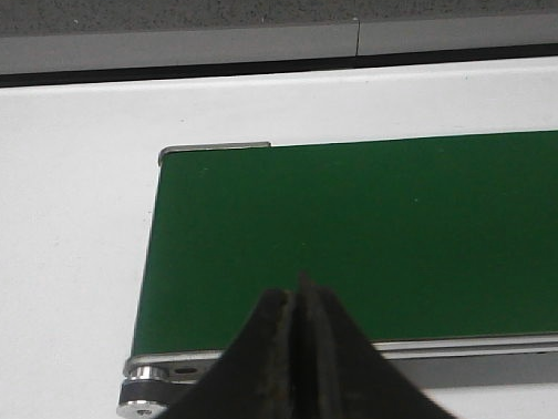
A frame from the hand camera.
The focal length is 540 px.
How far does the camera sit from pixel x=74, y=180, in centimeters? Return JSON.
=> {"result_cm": 46.5}
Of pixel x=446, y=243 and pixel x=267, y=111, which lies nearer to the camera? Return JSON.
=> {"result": "pixel x=446, y=243"}
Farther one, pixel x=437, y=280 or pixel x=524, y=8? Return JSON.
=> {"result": "pixel x=524, y=8"}
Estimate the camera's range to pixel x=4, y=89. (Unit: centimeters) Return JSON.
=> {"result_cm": 54.1}
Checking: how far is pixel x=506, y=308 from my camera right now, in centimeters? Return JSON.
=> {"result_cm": 29.9}
